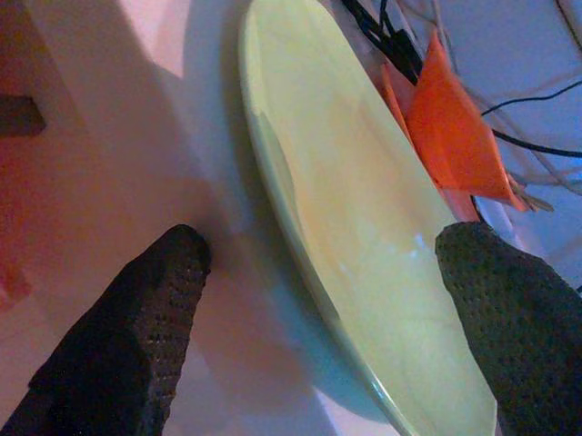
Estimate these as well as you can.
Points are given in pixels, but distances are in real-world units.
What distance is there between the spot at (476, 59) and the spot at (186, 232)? 52.5 centimetres.
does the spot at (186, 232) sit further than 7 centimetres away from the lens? Yes.
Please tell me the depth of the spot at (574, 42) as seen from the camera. 42.8 centimetres.
